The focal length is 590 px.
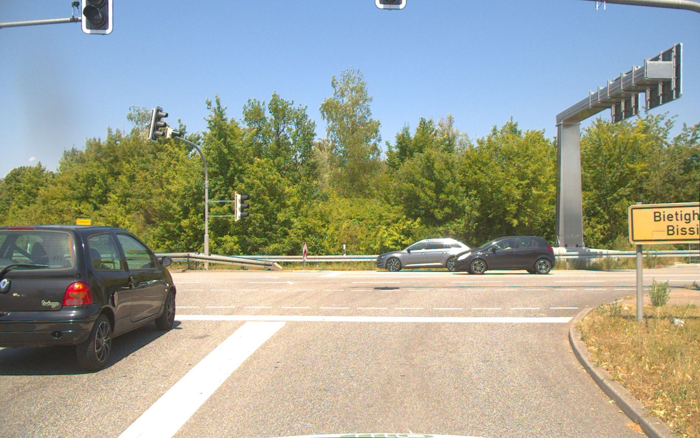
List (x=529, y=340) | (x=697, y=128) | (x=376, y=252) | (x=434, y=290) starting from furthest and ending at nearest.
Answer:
(x=697, y=128) → (x=376, y=252) → (x=434, y=290) → (x=529, y=340)

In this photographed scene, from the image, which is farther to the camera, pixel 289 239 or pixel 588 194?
pixel 588 194

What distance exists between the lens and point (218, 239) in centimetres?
3636

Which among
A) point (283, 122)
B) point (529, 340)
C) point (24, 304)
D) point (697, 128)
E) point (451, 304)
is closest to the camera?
point (24, 304)

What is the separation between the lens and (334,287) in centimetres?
1526

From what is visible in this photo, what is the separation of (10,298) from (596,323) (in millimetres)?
6946

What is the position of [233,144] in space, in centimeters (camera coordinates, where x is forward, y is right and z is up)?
(3748, -776, 431)

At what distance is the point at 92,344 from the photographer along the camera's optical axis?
5.86 meters

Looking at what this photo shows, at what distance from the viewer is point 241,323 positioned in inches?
350

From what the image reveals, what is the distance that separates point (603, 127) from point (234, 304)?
39466 mm

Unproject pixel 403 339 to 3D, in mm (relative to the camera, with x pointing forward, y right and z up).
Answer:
(7549, 609, -1520)

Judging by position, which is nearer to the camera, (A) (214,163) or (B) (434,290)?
(B) (434,290)

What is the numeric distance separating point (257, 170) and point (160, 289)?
29432 mm

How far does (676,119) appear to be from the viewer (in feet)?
134

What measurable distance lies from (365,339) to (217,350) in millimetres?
1897

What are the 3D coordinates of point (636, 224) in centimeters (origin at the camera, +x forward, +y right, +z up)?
(807, 385, -12)

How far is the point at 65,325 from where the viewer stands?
563 centimetres

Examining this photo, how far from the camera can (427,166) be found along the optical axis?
33.2m

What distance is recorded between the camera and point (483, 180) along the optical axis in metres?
32.1

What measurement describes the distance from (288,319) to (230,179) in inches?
1182

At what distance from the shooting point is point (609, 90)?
26314 millimetres

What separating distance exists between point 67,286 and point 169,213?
110 feet

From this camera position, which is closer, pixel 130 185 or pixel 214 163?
pixel 214 163
